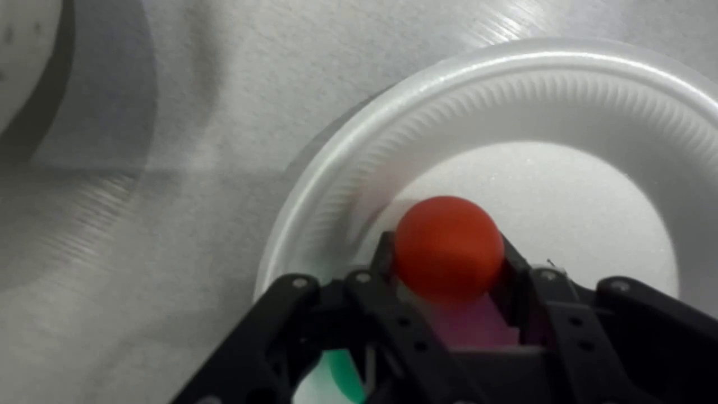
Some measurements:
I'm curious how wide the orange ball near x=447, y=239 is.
About 38 millimetres.
